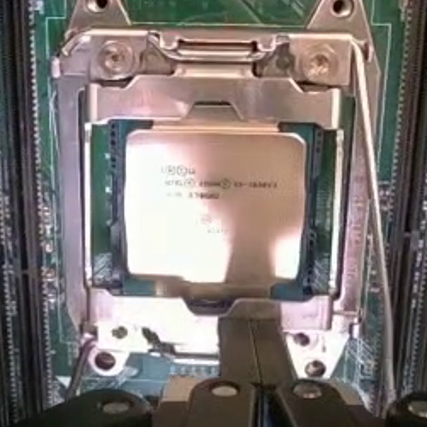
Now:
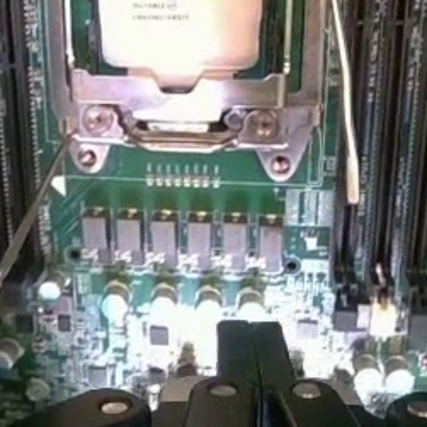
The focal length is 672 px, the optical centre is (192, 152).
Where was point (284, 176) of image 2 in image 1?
hidden
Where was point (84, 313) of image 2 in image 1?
out of view
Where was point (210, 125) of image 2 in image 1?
hidden
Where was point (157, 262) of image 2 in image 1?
out of view
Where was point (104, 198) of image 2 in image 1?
hidden
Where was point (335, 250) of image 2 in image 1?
out of view
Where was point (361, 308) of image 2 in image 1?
out of view
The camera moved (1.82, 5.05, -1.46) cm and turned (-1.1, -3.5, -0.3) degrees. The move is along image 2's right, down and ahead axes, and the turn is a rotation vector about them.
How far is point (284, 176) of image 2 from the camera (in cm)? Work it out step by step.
Same point in image 1: hidden, so can't triangulate
Estimated depth ≈ 19.0 cm
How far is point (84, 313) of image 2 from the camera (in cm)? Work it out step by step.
Same point in image 1: out of view, so can't triangulate
Estimated depth ≈ 21.3 cm
